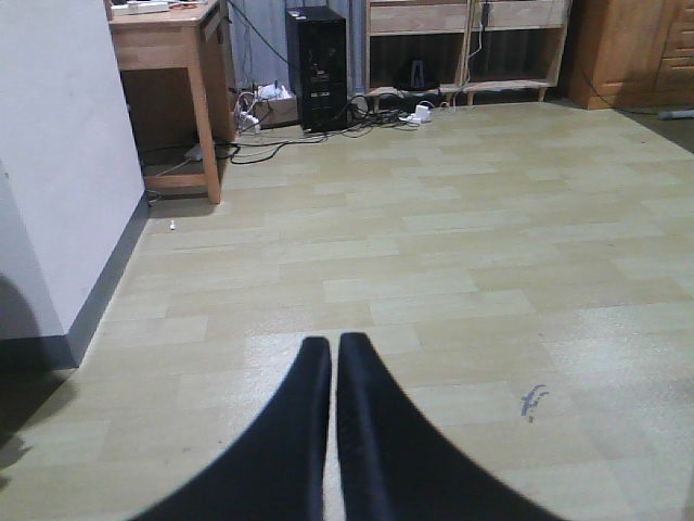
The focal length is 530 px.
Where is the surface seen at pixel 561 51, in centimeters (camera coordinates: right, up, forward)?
(136.1, 113.1, 324.6)

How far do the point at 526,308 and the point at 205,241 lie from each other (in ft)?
3.738

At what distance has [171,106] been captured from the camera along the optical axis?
2840mm

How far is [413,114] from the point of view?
122.77 inches

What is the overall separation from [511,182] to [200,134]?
1.333m

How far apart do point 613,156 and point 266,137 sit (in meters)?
1.769

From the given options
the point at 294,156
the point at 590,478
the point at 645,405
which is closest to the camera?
the point at 590,478

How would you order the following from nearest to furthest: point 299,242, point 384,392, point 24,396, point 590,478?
point 384,392
point 590,478
point 24,396
point 299,242

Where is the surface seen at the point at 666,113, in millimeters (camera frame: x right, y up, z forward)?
(1856, 707, 3023)

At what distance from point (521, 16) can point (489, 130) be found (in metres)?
0.722

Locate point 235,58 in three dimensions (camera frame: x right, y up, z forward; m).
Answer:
(-0.576, 1.051, 3.114)

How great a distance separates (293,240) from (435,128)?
1408mm

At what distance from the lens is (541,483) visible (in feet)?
3.547

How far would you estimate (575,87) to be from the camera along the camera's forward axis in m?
3.297

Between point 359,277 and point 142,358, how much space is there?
694 millimetres

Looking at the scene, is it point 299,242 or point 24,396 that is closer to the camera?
point 24,396

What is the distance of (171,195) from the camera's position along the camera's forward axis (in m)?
2.346

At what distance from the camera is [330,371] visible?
10.4cm

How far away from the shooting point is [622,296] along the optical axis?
5.272 feet

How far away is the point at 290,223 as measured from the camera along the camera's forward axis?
6.857ft

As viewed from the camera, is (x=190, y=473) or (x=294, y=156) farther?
(x=294, y=156)

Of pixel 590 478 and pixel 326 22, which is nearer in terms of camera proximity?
pixel 590 478

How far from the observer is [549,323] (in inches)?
59.30
